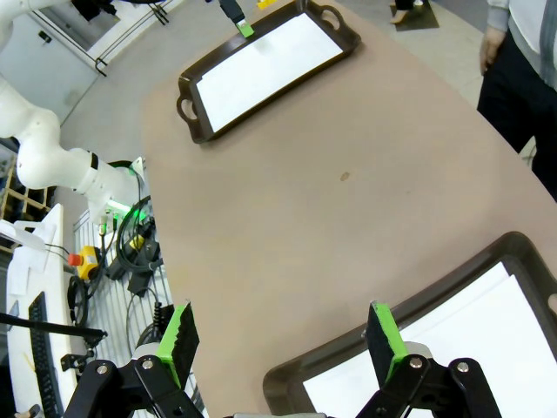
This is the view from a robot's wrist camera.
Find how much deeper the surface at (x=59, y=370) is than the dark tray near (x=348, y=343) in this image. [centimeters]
33.3

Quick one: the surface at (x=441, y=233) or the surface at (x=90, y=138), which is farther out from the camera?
surface at (x=90, y=138)

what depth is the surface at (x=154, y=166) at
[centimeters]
66.9

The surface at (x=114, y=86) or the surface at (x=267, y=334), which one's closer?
surface at (x=267, y=334)

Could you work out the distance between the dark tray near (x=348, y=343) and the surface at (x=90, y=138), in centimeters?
345.8

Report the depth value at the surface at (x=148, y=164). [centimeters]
68.4

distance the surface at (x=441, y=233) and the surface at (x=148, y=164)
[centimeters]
62.3

